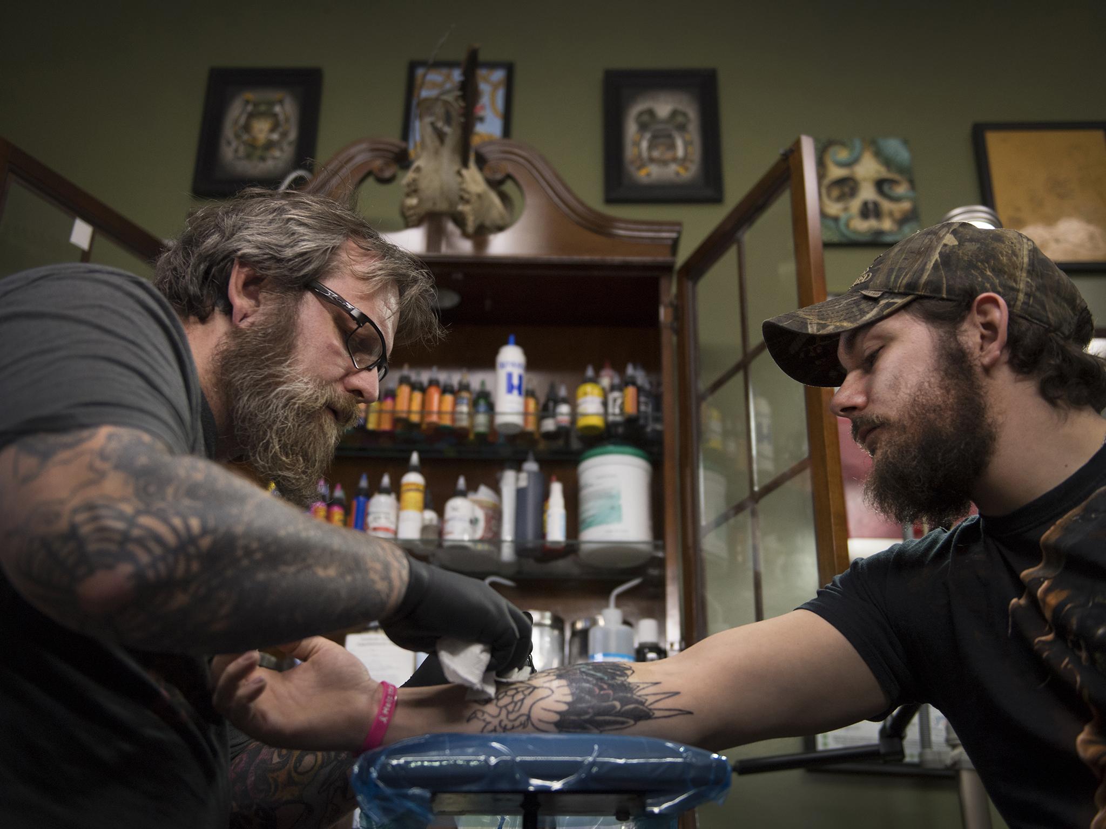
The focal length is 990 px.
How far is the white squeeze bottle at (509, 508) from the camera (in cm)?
252.5
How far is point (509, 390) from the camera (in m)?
2.623
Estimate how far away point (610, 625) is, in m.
2.299
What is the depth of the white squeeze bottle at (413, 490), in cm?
251.0
